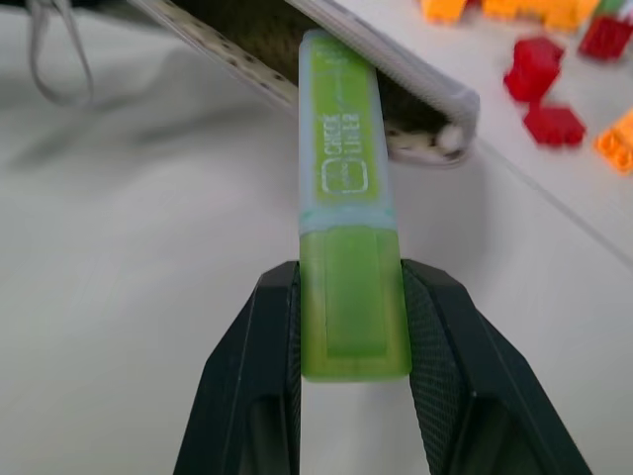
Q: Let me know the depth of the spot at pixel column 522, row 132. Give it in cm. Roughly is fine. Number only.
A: 27
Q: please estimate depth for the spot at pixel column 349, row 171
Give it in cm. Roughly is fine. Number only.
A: 10
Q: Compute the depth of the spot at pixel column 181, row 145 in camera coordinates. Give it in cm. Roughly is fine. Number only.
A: 22
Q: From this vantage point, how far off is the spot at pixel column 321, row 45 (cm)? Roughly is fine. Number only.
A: 12
